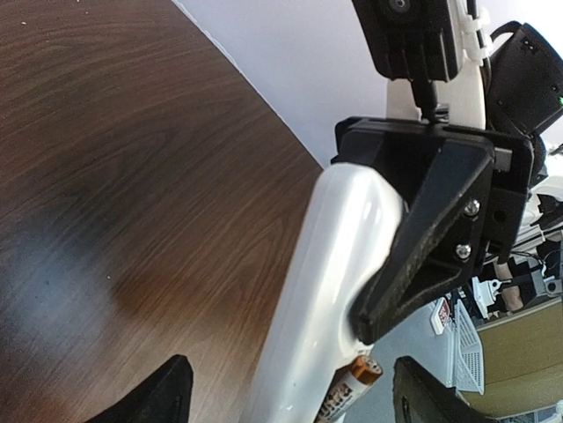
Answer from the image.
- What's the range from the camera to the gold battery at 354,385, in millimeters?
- Roughly 86 millimeters.
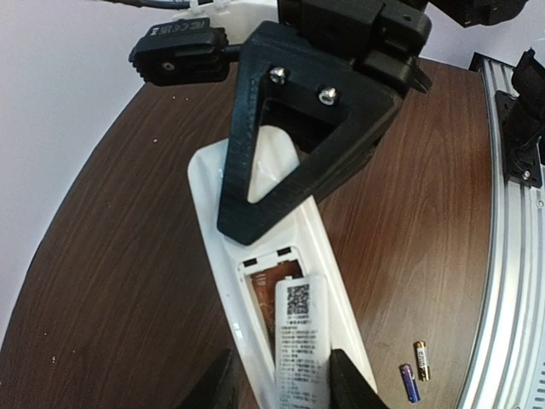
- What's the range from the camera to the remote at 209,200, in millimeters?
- Roughly 114 millimeters.
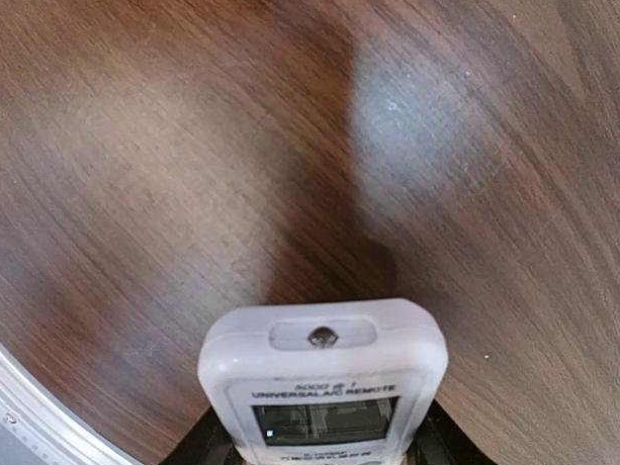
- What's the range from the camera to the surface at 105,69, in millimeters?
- Roughly 80 millimeters.
